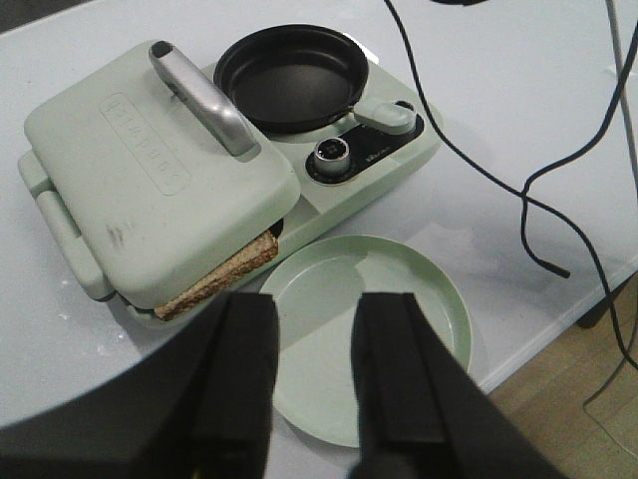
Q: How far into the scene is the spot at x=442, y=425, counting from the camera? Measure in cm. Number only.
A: 7.3
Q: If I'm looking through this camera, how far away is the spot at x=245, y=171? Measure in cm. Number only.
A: 38.7
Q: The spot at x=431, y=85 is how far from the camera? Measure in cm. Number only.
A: 61.3
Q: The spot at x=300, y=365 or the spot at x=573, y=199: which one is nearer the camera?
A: spot at x=300, y=365
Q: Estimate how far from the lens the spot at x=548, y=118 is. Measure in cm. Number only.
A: 57.1
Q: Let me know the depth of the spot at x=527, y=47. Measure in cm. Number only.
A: 64.8
